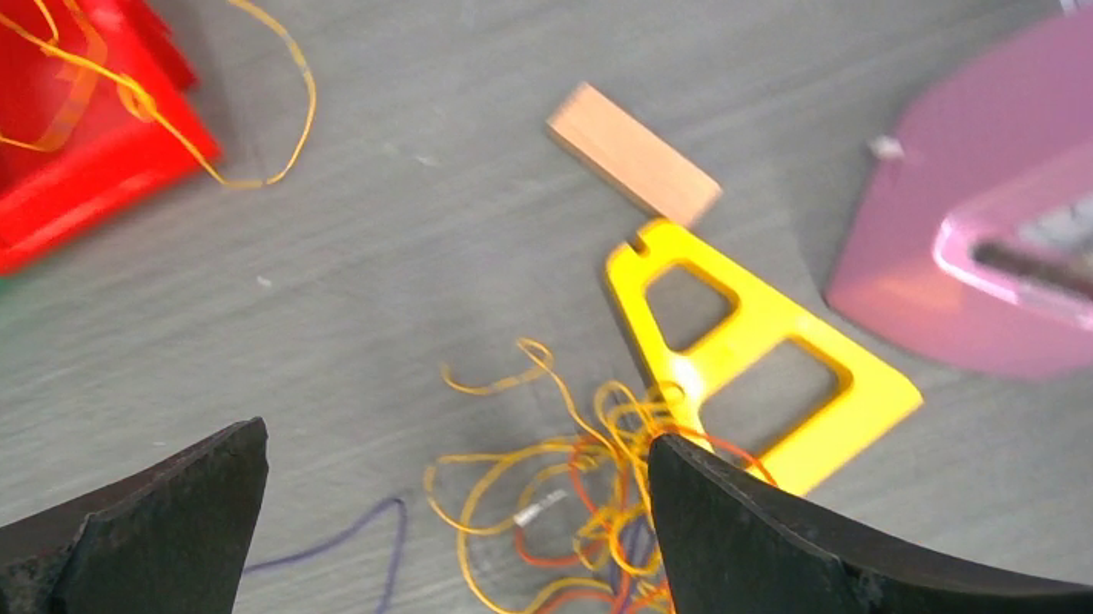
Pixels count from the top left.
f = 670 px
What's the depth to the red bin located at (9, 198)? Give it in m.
0.283 meters.

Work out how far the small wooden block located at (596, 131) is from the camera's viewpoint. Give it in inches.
It's roughly 11.4 inches from the lens.

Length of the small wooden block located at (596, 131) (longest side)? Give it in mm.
Roughly 77 millimeters.

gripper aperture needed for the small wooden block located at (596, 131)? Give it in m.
Around 0.027 meters across.

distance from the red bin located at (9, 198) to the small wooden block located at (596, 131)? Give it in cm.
Around 25.5 centimeters.

